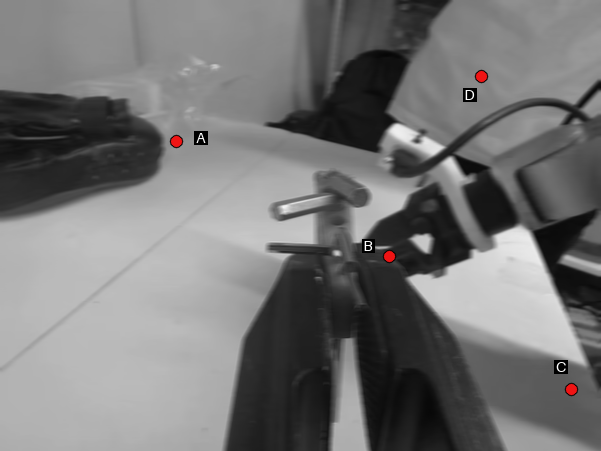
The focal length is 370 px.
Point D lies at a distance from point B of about 67 centimeters.
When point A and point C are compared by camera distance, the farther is point A.
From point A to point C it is 57 centimeters.
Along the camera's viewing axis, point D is 63 centimeters out.
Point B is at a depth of 9 centimeters.
